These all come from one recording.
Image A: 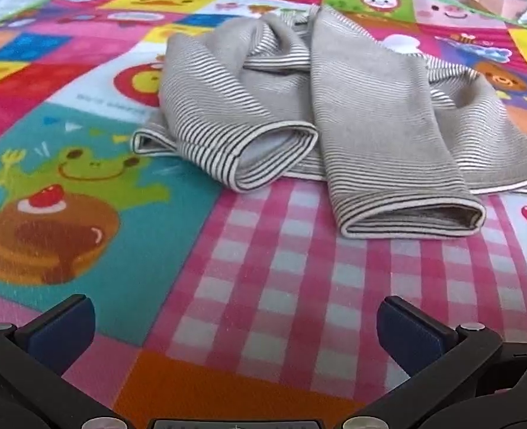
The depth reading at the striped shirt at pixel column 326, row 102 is 350 mm.
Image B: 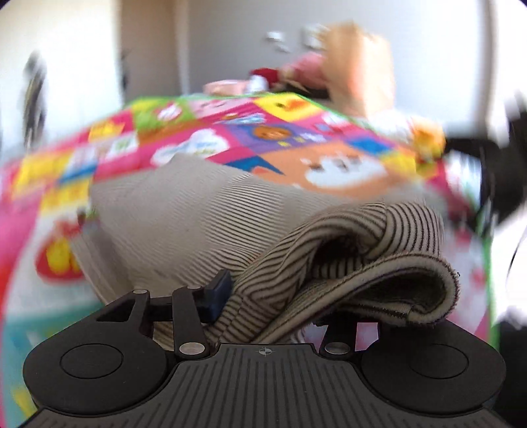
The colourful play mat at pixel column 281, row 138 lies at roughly 479 mm from the camera.
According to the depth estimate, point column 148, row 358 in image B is 52 mm from the camera.
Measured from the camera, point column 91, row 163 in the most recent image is 407 mm away.
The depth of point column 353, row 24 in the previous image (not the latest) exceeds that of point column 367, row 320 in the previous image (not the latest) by 261 mm.
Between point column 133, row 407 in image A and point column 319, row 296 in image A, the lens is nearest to point column 133, row 407 in image A.
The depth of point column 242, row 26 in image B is 1614 mm.
